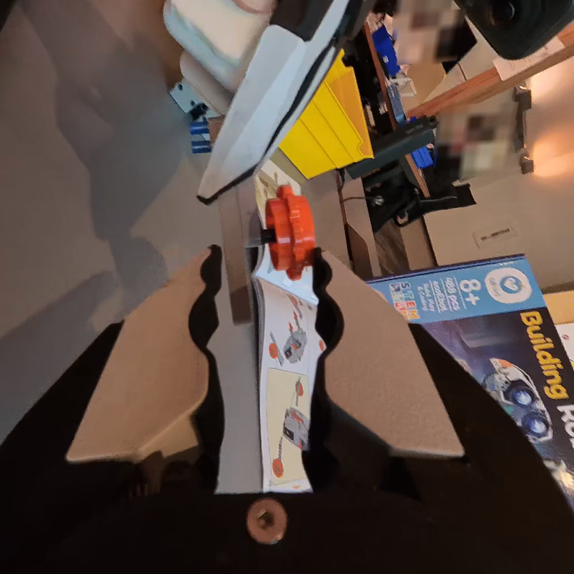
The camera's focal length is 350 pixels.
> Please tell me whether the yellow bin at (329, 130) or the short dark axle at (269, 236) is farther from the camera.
the yellow bin
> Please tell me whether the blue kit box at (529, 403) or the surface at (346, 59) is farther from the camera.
the surface at (346, 59)
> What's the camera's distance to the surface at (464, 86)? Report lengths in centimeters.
321.2 cm
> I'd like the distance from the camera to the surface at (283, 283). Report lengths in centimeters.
36.5 cm
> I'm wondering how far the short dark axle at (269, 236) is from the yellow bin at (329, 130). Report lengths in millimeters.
366 mm
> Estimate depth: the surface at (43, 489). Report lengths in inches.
2.2 in
